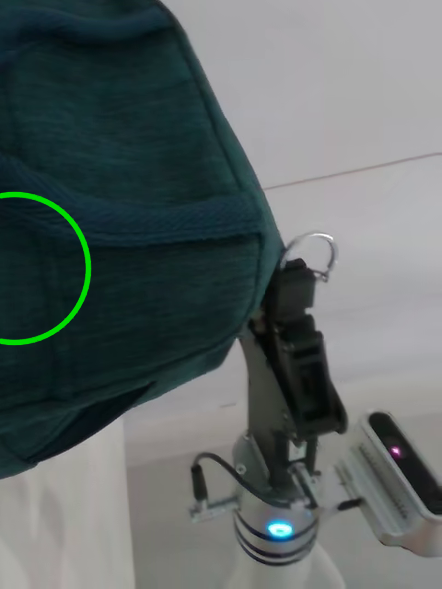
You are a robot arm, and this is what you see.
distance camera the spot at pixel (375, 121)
It's 23.7 inches away.
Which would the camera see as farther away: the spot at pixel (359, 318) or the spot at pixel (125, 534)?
the spot at pixel (359, 318)
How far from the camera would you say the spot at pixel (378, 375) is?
It's 50.9 inches away.
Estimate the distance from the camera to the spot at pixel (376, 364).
That's 48.2 inches.
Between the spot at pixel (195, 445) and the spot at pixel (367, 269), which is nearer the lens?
Closer: the spot at pixel (367, 269)
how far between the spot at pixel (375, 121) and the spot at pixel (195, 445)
~46.9 inches
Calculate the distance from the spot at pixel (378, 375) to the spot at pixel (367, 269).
Straight line: 19.9 inches.
